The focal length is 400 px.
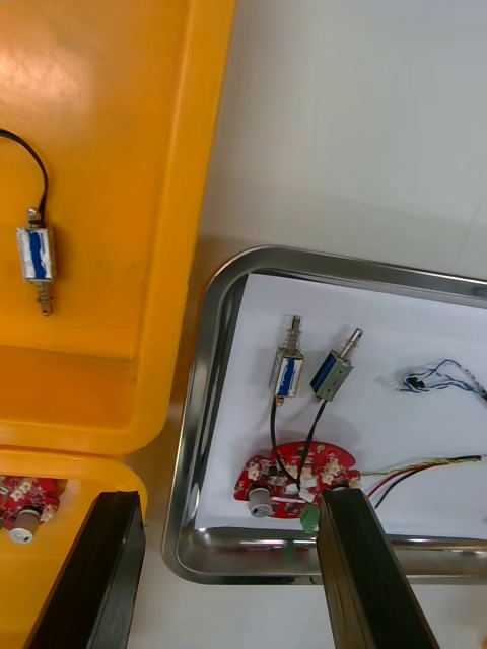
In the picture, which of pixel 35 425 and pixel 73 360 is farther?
pixel 73 360

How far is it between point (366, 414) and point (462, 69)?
0.224m

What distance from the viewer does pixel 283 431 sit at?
0.288 meters

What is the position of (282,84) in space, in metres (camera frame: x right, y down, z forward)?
(0.026, -0.123, 0.211)

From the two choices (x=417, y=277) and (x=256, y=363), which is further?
(x=256, y=363)

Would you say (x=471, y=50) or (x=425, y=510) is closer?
(x=471, y=50)

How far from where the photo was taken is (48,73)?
7.66 inches

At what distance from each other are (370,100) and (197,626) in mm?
443

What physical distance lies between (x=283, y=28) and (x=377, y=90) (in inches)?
2.40

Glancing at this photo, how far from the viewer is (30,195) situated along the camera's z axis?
0.700 feet

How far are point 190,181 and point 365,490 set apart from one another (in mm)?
282

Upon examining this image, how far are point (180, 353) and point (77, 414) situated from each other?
7.5cm

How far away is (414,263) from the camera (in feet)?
0.844

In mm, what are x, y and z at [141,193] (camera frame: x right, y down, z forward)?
(-51, -67, 220)

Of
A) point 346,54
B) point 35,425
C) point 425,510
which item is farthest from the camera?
point 425,510

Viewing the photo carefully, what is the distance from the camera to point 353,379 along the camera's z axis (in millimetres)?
279

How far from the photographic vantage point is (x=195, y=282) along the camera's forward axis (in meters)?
0.243

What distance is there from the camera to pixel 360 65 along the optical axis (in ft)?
0.697

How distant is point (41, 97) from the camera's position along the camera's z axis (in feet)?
0.649

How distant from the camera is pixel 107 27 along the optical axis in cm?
19.1

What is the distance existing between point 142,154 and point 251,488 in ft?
0.778

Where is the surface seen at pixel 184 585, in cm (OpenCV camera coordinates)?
(-4.2, 23.3, 33.8)

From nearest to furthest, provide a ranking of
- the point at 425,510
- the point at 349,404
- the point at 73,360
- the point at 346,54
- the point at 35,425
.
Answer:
the point at 35,425, the point at 346,54, the point at 73,360, the point at 349,404, the point at 425,510
